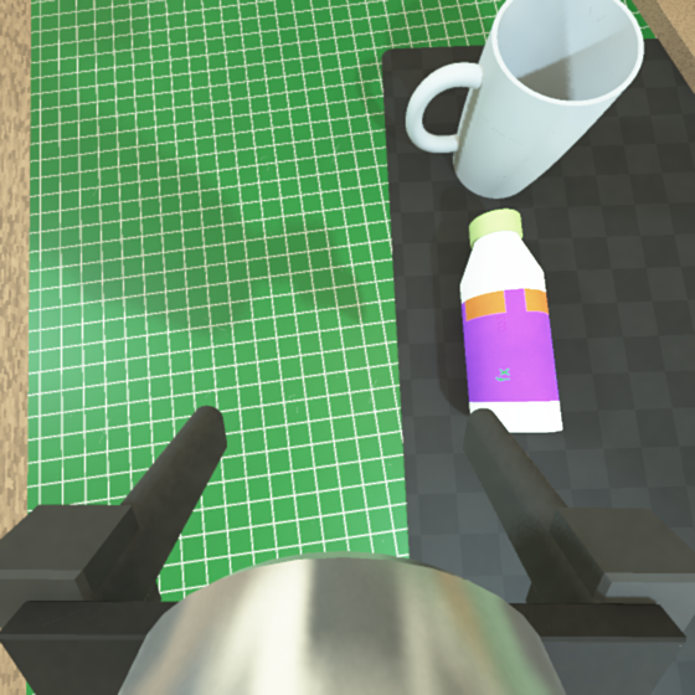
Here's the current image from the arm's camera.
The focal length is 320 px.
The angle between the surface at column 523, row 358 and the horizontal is 8°.
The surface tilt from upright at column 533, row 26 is 1°.
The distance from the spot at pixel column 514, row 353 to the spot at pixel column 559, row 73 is 18.1 centimeters.
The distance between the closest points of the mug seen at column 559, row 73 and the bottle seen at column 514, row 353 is 2.8 centimeters.
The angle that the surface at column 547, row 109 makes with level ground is 90°.
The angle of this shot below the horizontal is 81°.
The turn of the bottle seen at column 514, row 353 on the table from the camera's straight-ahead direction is 3°.
